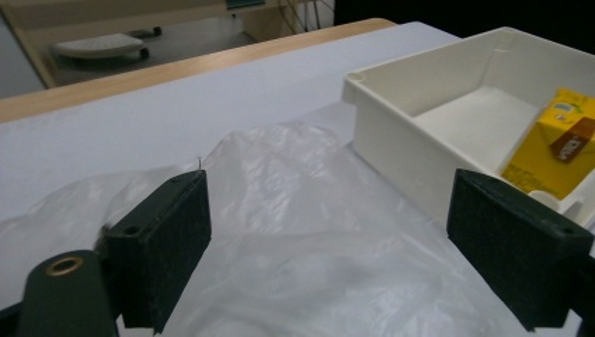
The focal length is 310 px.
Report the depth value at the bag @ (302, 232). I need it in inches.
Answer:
About 9.7 inches.
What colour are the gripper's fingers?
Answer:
Black
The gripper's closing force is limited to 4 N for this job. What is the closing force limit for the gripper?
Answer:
4 N
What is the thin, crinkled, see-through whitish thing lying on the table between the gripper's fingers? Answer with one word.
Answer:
Plastic
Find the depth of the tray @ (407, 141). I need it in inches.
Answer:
About 9.7 inches.
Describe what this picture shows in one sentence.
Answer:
A gripper with two dark fingers is held over a crinkled, translucent plastic sheet or bag on a white-topped table, next to an off-white tray with a yellow packet in it.
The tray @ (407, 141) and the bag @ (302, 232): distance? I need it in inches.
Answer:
About 4.4 inches.
